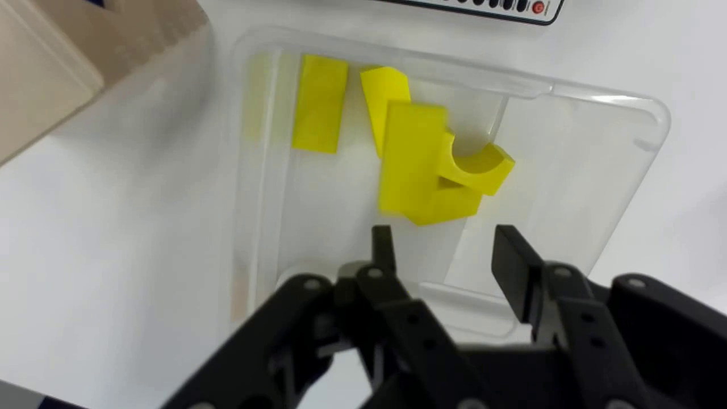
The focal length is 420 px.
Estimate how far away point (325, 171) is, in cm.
30.5
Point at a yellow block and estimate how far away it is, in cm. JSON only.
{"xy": [324, 71], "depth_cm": 25.2}
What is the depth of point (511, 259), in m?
0.150
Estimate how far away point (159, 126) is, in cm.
28.1
